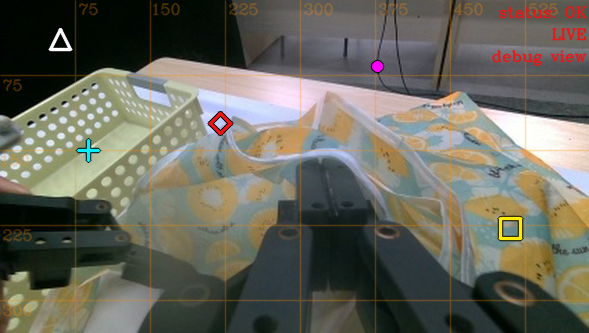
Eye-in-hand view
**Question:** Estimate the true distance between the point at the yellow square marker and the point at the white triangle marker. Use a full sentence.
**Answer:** Measured point to point, the point at the yellow square marker and the point at the white triangle marker are 117.7 centimeters apart.

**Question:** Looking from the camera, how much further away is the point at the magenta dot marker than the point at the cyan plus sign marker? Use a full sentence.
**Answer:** The range offset of the point at the magenta dot marker beyond the point at the cyan plus sign marker is 124.9 centimeters.

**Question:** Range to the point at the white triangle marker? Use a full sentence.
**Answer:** The point at the white triangle marker sits 89.9 centimeters from the camera.

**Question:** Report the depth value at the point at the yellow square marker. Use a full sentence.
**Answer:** The camera sees the point at the yellow square marker at a depth of 23.2 centimeters.

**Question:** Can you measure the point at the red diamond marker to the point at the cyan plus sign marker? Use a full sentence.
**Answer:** The straight-line distance between the point at the red diamond marker and the point at the cyan plus sign marker is 19.1 centimeters.

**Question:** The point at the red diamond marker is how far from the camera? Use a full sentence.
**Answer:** The distance from the camera to the point at the red diamond marker is 43.0 centimeters.

